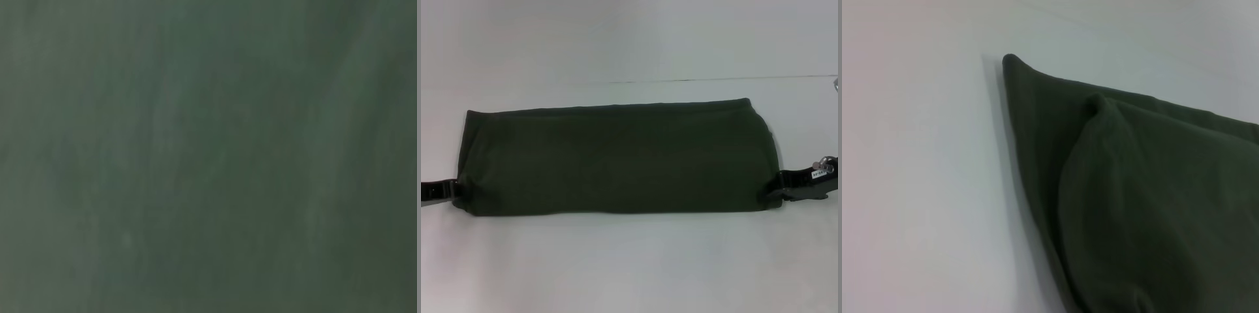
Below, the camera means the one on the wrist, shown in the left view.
Estimate the distance from the camera to the fabric located at [201, 195]. Use inches.
=> 9.5 inches
how far between the surface at [117, 278] and the fabric located at [201, 195]
Use inches.
=> 1.5 inches
Is the surface at [140, 179] farther from the camera than the surface at [380, 252], or is it the other way around?
=> the surface at [140, 179]
does the surface at [117, 278] sit further than 4 inches away from the lens
=> yes
depth from camera for the surface at [102, 285]
Use inches.
=> 9.9 inches
At what distance from the camera does the surface at [166, 219] appear, in inches?
=> 9.7 inches
